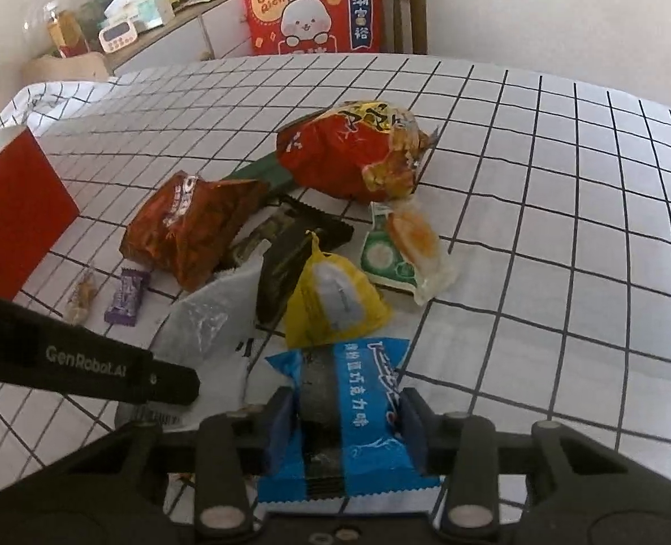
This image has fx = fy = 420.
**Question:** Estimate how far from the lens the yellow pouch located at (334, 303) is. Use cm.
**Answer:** Its depth is about 19.4 centimetres.

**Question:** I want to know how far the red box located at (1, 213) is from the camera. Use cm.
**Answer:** 27.4 centimetres from the camera.

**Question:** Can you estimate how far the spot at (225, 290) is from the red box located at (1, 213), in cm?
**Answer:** My estimate is 25.1 centimetres.

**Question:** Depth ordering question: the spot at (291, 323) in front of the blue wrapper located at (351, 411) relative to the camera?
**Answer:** no

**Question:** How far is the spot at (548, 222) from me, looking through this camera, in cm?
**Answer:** About 24.6 centimetres.

